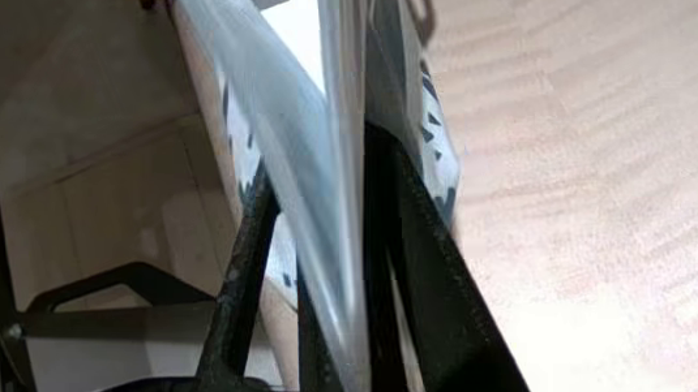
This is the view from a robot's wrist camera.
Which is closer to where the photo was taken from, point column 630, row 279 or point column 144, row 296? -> point column 630, row 279
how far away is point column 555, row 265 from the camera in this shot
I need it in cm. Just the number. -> 29.3
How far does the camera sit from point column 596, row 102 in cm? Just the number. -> 31.1
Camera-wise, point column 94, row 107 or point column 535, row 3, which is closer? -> point column 535, row 3
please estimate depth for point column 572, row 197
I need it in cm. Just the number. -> 30.0
